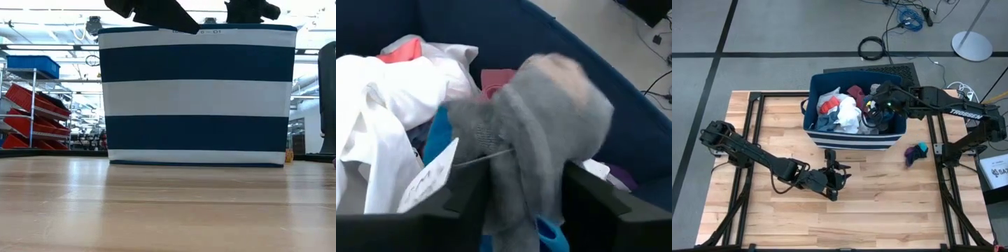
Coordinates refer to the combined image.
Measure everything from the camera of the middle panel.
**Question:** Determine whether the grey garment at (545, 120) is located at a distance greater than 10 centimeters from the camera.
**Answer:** No.

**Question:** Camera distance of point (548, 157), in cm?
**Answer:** Roughly 8.2 centimeters.

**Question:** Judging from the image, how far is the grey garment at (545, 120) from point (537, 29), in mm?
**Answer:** I get 187 millimeters.

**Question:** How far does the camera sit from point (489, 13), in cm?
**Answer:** Depth: 25.7 centimeters.

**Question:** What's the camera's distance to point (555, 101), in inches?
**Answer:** Roughly 3.3 inches from the viewpoint.

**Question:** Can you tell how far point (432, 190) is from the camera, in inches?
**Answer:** It's roughly 3.4 inches from the lens.

